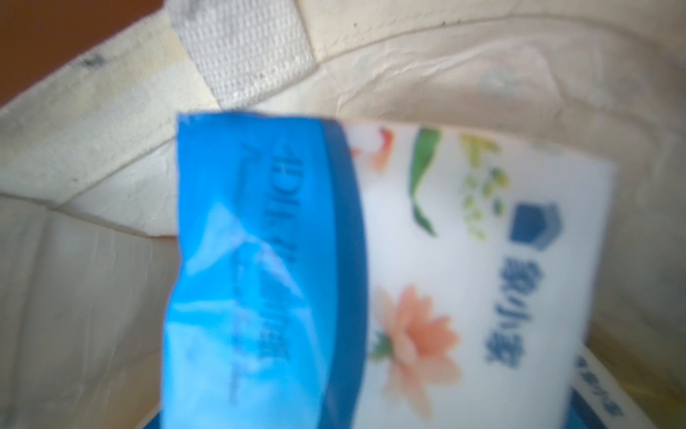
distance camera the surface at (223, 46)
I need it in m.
0.074 m, roughly.

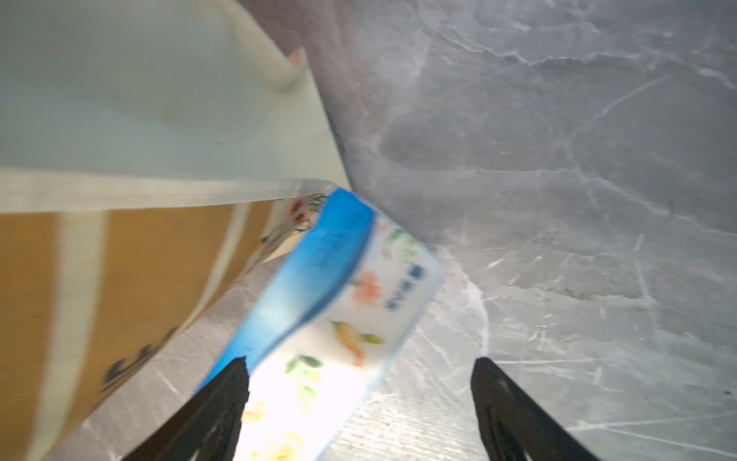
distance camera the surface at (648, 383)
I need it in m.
0.157 m, roughly.

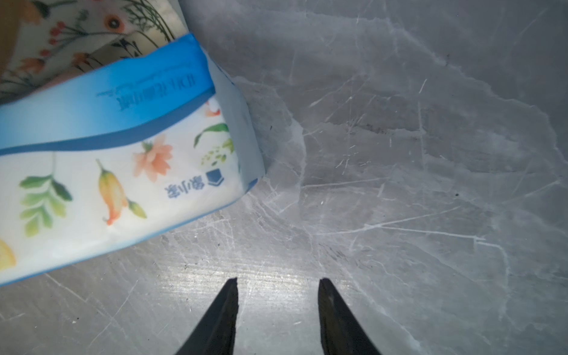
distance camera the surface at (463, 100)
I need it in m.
0.165 m, roughly.

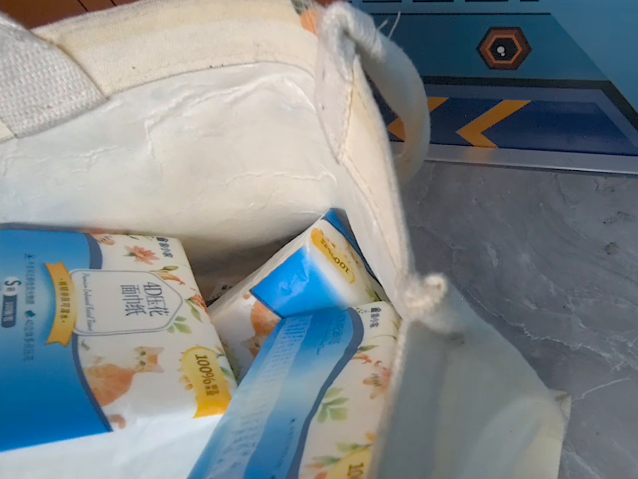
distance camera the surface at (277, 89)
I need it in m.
0.202 m, roughly.

